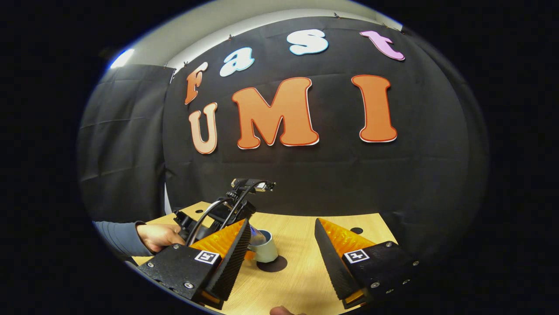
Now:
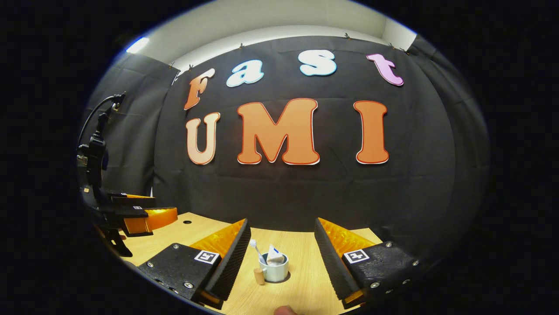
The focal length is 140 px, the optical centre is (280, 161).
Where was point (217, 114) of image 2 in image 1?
[214, 104]
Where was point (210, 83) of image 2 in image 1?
[205, 76]
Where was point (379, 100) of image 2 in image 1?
[380, 74]
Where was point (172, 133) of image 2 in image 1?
[177, 128]
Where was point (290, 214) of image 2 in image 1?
[295, 198]
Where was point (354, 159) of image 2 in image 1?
[358, 138]
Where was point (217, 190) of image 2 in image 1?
[224, 177]
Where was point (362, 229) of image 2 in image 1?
[371, 214]
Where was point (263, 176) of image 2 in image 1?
[264, 159]
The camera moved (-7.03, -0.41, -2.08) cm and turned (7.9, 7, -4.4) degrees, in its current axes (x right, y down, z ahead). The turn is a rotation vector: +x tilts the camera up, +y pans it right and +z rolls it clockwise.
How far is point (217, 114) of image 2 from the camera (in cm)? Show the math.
Same point in image 1: (214, 104)
Lens distortion: too large to triangulate
Estimated depth ≈ 68.5 cm
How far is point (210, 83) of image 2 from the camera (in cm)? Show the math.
Same point in image 1: (205, 76)
Lens distortion: too large to triangulate
Estimated depth ≈ 72.3 cm
